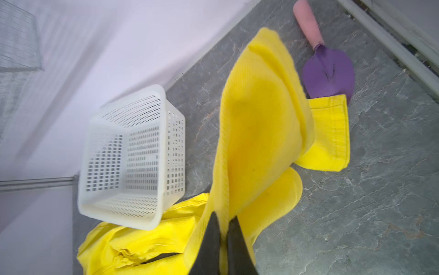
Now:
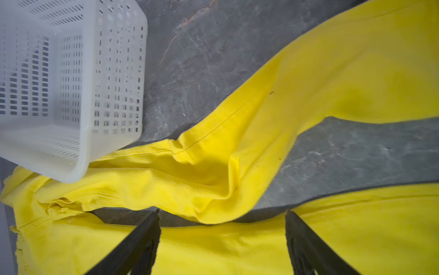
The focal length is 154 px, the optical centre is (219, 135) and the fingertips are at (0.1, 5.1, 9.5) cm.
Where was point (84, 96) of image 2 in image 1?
[161, 172]
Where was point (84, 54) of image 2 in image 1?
[160, 146]
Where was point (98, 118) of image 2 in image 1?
[168, 184]
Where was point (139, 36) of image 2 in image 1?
[181, 127]
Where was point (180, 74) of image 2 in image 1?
[208, 147]
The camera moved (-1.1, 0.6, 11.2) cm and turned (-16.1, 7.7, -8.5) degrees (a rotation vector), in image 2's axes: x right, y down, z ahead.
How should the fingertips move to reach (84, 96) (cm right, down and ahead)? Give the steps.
Same point in image 1: (161, 172)
Lens distortion: small
With the camera's turn undone = (161, 172) rotated by (16.1, -7.7, 8.5) degrees = (135, 118)
Parallax in x = 135 - 84 = 51 px
Pixels from centre = 135 - 219 = -84 px
Depth = (focal length * move right - pixels from centre * move ahead) / parallax = (154 * (-1.1) - (-84) * 11.2) / 51 = (-169.4 - (-940.8)) / 51 = 771.4 / 51 = 15.1 cm
Right of the camera: about -13.3 cm
Down from the camera: about -3.6 cm
From the fingertips = (right, down, depth) - fingertips = (-13.3, -3.6, 15.1) - (0.1, 5.1, 9.5) = (-13.4, -8.7, 5.6) cm
Would closing now pinch that exact spot? no
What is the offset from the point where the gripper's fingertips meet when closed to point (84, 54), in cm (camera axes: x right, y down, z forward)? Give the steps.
Same point in image 1: (160, 146)
Lens distortion: small
With the camera's turn undone = (160, 146) rotated by (16.1, -7.7, 8.5) degrees = (135, 90)
Parallax in x = 135 - 84 = 51 px
Pixels from centre = 135 - 219 = -84 px
Depth = (focal length * move right - pixels from centre * move ahead) / parallax = (154 * (-1.1) - (-84) * 11.2) / 51 = (-169.4 - (-940.8)) / 51 = 771.4 / 51 = 15.1 cm
Right of the camera: about -13.3 cm
Down from the camera: about -7.3 cm
From the fingertips = (right, down, depth) - fingertips = (-13.3, -7.3, 15.1) - (0.1, 5.1, 9.5) = (-13.4, -12.4, 5.6) cm
Would closing now pinch that exact spot? no
